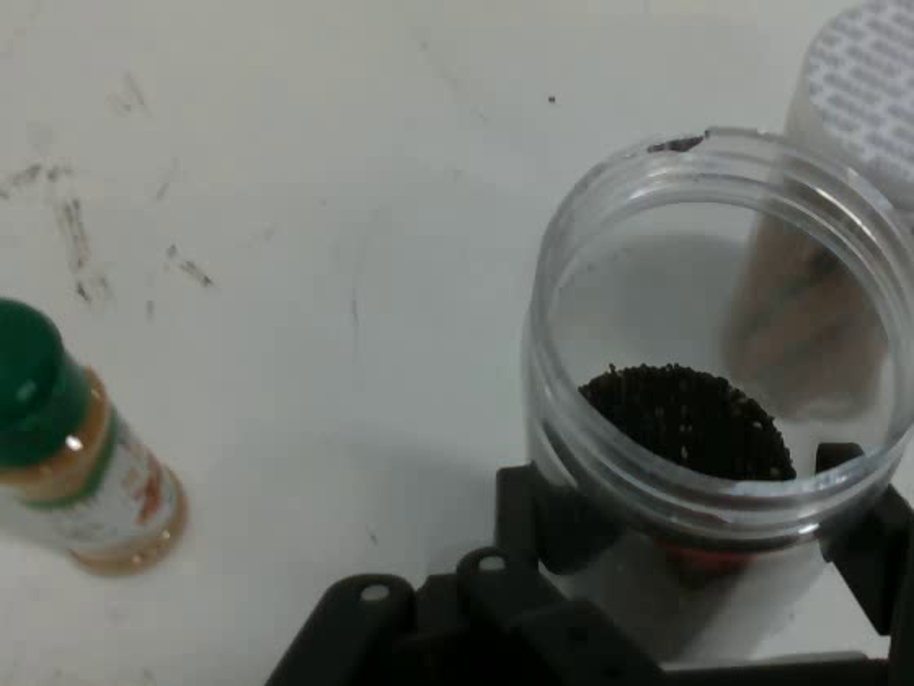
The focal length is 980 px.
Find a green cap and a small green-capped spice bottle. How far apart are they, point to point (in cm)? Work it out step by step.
Green cap: pixel (44, 387), depth: about 23.1 cm
Small green-capped spice bottle: pixel (77, 466), depth: about 25.3 cm
Difference in the image plane: about 2.0 cm
Depth difference = 25.3 - 23.1 = 2.2 cm
Straight-line distance = sqrt(difference in the image plane^2 + depth difference^2) = sqrt(2.0^2 + 2.2^2) = 3.0 cm
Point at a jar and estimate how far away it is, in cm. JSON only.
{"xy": [727, 554], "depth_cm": 16.0}
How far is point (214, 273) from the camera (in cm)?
36.3
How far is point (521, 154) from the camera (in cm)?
39.1
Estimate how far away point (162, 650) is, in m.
0.297
